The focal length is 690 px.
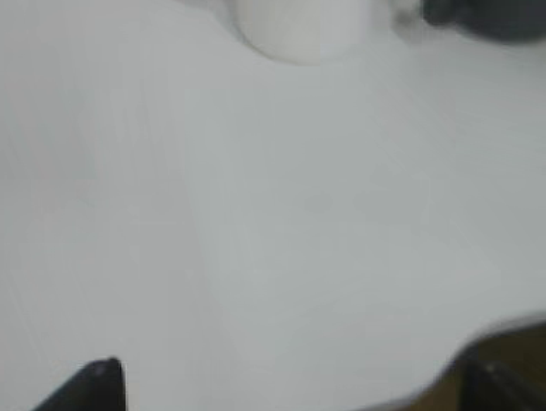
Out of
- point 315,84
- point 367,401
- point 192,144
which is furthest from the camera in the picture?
point 315,84

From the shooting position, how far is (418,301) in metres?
0.328

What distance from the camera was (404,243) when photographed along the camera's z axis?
34.9cm

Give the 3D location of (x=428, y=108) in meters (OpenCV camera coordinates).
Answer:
(0.091, -0.057, 0.410)

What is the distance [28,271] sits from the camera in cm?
33.2

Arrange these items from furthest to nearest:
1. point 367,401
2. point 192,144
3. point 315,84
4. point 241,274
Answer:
point 315,84
point 192,144
point 241,274
point 367,401

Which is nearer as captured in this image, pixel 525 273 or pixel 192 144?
pixel 525 273

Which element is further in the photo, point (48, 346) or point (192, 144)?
point (192, 144)

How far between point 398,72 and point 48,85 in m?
0.209

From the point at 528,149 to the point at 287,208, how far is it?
0.143 m

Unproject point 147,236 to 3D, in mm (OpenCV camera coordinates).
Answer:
(-63, 16, 346)

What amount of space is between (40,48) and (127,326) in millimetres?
203

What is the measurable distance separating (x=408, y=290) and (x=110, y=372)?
0.241 meters

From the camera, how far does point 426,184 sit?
14.70 inches

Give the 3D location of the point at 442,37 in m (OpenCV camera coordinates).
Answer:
(0.108, -0.107, 0.448)

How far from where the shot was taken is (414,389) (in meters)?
0.302

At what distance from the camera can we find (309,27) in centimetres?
40.9

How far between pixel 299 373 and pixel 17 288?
5.42 inches

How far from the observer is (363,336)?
1.038ft

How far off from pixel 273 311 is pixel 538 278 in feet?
0.430

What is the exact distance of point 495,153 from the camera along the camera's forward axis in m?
0.389

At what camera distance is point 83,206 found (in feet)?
1.170
